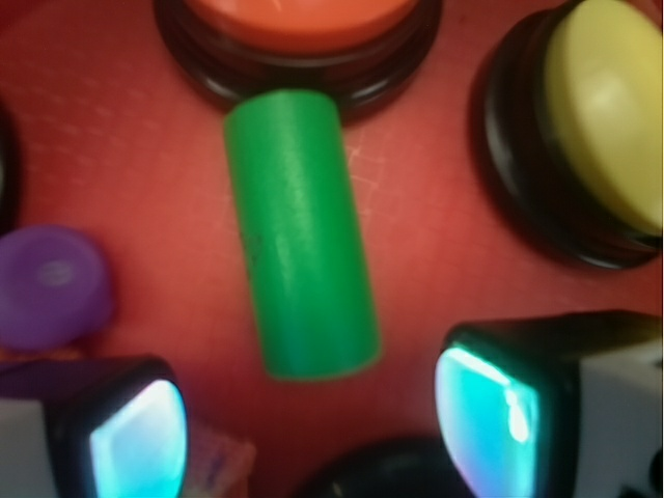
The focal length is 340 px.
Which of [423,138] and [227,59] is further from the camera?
[423,138]

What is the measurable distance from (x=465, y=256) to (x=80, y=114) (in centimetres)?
12.5

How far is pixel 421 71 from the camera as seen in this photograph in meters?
0.106

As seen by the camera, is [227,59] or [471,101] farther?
[471,101]

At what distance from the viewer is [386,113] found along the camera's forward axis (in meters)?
0.104

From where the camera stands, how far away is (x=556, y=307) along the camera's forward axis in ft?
0.341

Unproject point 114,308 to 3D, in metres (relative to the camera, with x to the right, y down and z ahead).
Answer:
(-0.057, 0.015, 0.095)

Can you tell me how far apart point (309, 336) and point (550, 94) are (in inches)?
3.24

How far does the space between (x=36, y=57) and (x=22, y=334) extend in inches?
3.48

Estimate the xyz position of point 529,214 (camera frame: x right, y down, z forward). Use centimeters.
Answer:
(6.1, -1.1, 9.5)

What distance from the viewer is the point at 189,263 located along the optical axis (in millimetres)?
98

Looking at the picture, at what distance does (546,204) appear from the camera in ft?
0.301

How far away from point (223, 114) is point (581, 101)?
9.4 cm

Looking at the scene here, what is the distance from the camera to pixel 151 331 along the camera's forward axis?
0.313 feet

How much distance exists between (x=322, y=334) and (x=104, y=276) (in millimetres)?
61

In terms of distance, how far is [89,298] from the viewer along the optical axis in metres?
0.084

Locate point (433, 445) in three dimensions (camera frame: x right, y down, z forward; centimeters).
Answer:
(3.3, 5.4, 9.4)

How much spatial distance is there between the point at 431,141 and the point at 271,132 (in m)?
0.054

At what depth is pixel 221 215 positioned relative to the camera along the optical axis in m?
0.099

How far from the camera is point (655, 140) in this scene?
0.239ft

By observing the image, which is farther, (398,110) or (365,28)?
(398,110)
